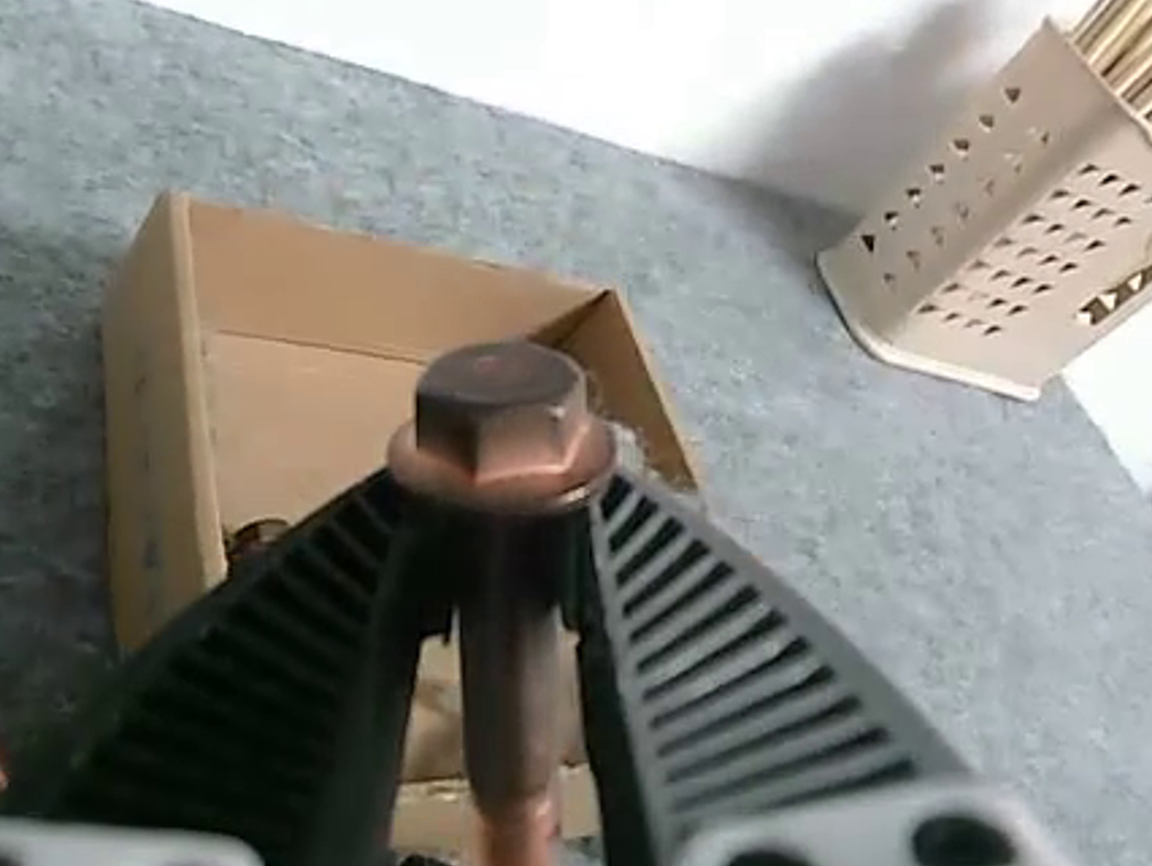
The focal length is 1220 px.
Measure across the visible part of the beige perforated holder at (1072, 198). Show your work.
Actual size ≈ 14.3 cm
Opposite edges: (960, 116), (1147, 299)
Size in the image = sqrt((1147 - 960)^2 + (299 - 116)^2) = 262 px
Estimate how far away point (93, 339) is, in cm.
34.4
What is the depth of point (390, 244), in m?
0.362
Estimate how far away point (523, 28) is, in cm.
54.9
